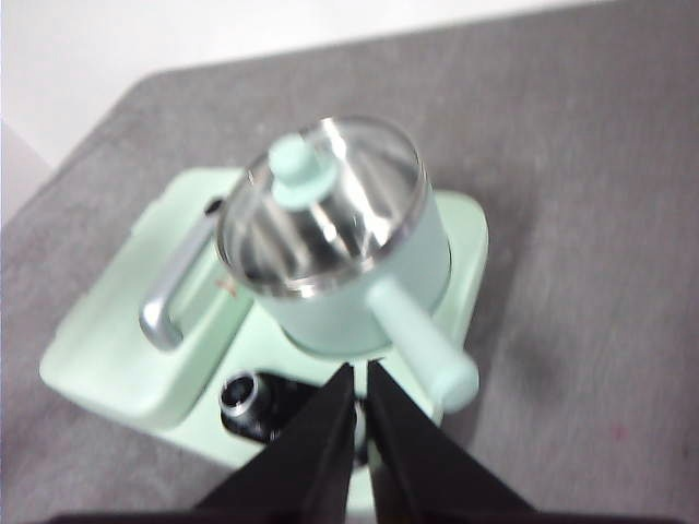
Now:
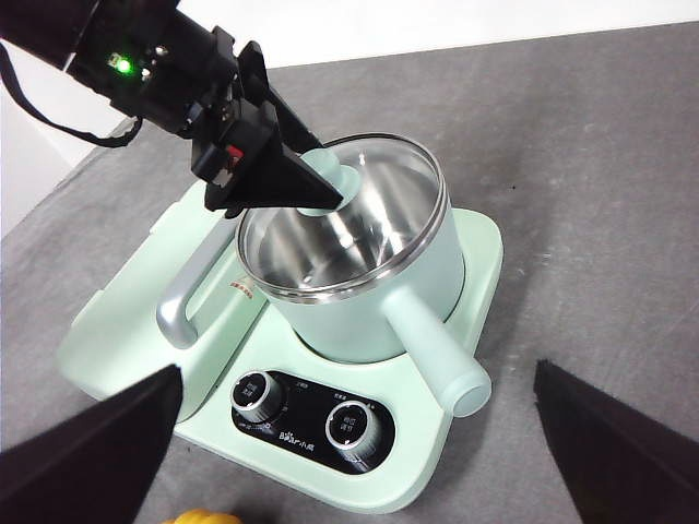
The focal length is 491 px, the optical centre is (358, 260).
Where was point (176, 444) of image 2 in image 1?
[167, 451]
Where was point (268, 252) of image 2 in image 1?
[250, 248]
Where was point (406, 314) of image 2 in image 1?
[391, 307]
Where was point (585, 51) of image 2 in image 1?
[566, 25]
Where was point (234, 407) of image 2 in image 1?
[223, 411]
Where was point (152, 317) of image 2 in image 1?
[135, 321]
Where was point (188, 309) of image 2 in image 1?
[171, 311]
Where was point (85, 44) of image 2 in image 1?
moved
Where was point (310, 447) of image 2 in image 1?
hidden
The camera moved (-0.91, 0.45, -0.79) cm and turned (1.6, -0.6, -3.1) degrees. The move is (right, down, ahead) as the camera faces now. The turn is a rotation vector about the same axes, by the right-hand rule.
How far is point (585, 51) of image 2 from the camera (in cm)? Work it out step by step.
In image 1: (566, 25)
Lens distortion: small
With the camera's turn undone = (566, 25) rotated by (-1.6, 0.6, 3.1) degrees = (581, 52)
Parallax in x = 581 - 585 = -4 px, too small to triangulate
Estimated depth: about 61.5 cm
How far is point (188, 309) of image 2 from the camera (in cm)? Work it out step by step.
In image 1: (171, 311)
Lens distortion: small
With the camera's turn undone = (171, 311) rotated by (-1.6, 0.6, 3.1) degrees = (173, 315)
Parallax in x = 173 - 188 = -15 px
Pixels from centre = 173 - 358 = -185 px
Depth = (focal length * move right - pixels from centre * move ahead) / parallax = (491 * (-0.91) - (-185) * (-0.79)) / (-15) = (-446.81 - 146.15) / (-15) = -592.96 / (-15) = 39.5 cm
